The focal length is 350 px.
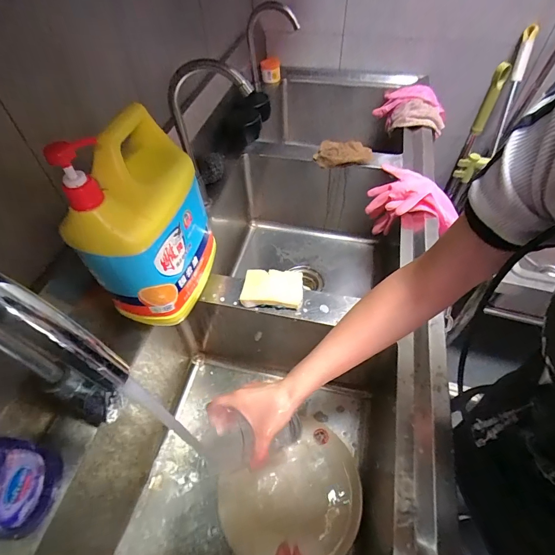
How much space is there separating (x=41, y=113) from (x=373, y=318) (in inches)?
21.66

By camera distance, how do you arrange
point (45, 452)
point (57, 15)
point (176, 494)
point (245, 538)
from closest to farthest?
1. point (45, 452)
2. point (57, 15)
3. point (245, 538)
4. point (176, 494)

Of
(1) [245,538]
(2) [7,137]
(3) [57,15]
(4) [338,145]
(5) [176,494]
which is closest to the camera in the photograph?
(2) [7,137]

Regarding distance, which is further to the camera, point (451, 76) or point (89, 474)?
point (451, 76)

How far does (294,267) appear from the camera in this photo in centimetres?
100.1

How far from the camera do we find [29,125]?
51.7 centimetres

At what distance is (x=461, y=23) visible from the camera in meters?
1.041

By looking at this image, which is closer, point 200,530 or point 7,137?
point 7,137

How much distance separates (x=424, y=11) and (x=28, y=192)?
1.168 meters

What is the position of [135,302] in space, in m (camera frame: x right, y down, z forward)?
(-0.211, 0.037, 0.515)

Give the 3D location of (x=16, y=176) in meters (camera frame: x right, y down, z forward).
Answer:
(-0.325, -0.126, 0.432)

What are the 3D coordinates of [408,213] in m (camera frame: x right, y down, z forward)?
(0.285, -0.141, 0.757)

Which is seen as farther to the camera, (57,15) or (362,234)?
(362,234)

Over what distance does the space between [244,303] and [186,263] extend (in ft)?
0.435

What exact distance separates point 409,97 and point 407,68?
0.173 m

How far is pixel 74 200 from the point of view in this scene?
15.74 inches

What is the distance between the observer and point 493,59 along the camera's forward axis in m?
1.135

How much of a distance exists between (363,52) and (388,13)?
121 mm

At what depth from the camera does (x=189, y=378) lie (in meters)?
0.812

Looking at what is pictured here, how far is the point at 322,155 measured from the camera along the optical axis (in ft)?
2.858

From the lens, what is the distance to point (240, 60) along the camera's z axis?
108.2 centimetres

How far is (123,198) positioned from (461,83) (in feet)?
4.033

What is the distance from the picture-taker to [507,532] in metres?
0.465
